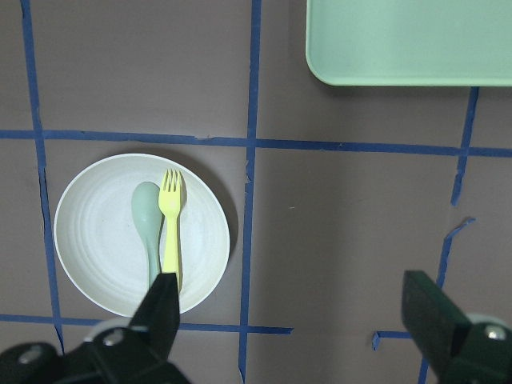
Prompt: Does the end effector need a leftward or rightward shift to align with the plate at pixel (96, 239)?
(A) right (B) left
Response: (B) left

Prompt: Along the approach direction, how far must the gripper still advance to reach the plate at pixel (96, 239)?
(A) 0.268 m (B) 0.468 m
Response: (A) 0.268 m

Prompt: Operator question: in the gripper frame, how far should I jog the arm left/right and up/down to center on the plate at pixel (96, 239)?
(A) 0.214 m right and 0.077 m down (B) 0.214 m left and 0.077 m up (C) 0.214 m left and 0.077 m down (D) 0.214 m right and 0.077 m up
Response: (C) 0.214 m left and 0.077 m down

